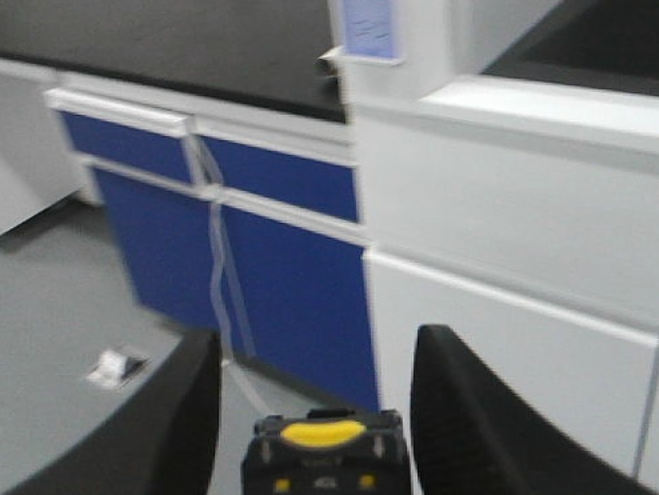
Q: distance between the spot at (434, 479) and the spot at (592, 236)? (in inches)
Estimated: 25.4 in.
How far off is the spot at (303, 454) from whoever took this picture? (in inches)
Roughly 5.4 in from the viewpoint.
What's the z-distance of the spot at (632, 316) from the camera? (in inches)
I'd estimate 28.9 in.
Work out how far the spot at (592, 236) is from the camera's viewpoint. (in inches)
27.5 in.
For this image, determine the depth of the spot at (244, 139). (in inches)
Somewhere near 39.4 in.
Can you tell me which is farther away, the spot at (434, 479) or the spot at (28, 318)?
The spot at (28, 318) is farther.
